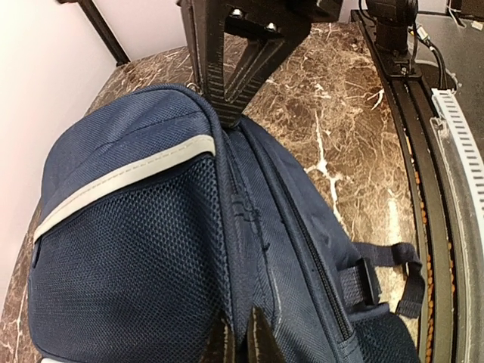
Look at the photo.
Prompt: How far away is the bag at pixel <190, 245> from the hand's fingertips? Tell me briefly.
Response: Approximately 36 millimetres.

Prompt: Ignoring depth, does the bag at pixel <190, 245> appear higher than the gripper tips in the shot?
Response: Yes.

